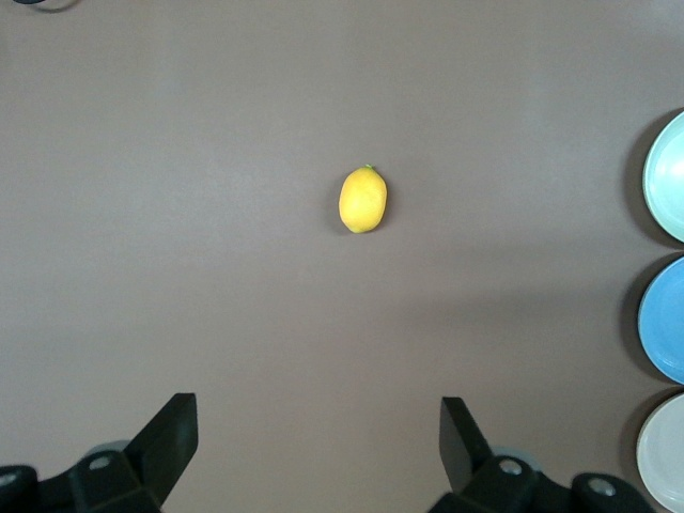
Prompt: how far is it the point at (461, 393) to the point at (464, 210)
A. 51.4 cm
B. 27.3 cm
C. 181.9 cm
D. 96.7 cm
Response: B

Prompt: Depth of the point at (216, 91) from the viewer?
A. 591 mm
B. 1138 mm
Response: A

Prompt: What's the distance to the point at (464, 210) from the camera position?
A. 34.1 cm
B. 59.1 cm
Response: B

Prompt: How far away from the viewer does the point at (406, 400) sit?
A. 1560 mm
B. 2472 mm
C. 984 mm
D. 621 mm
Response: D

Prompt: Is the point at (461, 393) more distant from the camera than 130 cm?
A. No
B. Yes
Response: A

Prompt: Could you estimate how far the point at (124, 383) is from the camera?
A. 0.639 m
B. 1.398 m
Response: A

